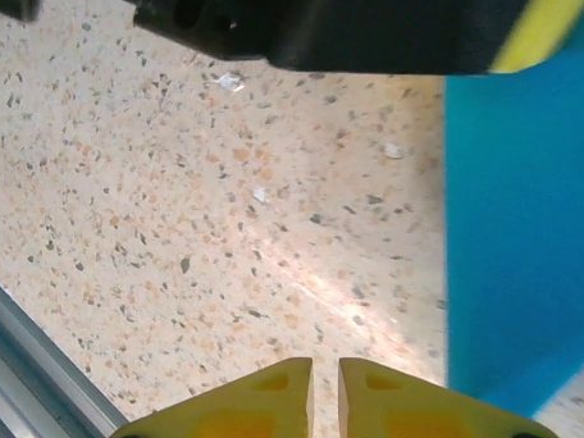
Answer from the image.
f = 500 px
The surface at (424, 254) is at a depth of 0.126 m.
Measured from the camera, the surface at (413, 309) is 0.129 m away.
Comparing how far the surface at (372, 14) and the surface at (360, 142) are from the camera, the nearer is the surface at (372, 14).
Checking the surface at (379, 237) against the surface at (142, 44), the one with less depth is the surface at (379, 237).
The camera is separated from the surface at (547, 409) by 0.117 m.
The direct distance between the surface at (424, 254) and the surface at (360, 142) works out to 0.033 m.
